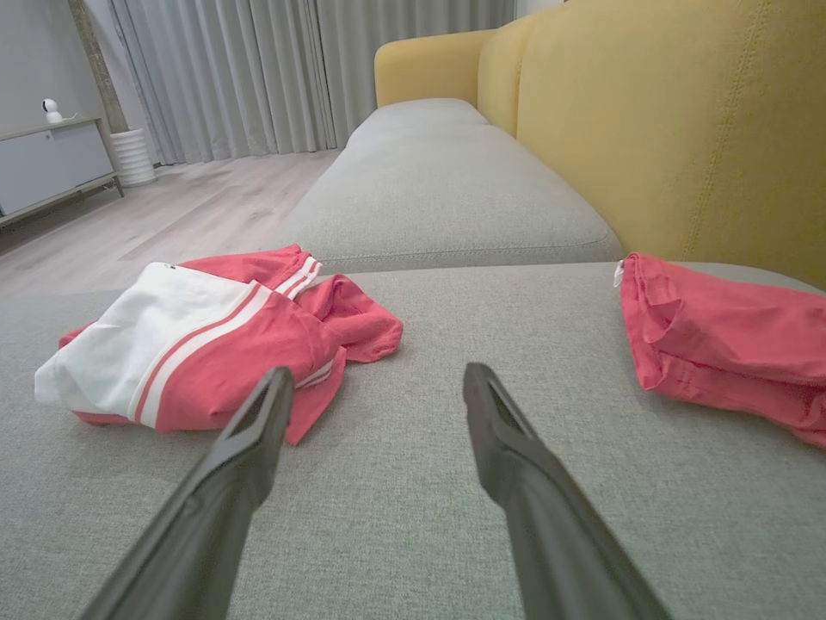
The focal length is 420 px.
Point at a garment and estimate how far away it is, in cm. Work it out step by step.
Location: (224, 317)
Opposite edges: (88, 324), (387, 353)
Span in the image = √((387 − 88)² + (353 − 324)²) = 300 px
Actual span ≈ 18.6 cm
Depth = focal length × actual span ÷ span in the image = 420 × 18.6 ÷ 300 = 26.0 cm
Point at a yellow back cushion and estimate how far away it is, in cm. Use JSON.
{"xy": [721, 114], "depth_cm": 45.4}
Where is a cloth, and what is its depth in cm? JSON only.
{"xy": [760, 350], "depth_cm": 22.5}
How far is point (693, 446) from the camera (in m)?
0.220
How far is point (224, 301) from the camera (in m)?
0.260
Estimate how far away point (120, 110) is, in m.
2.991
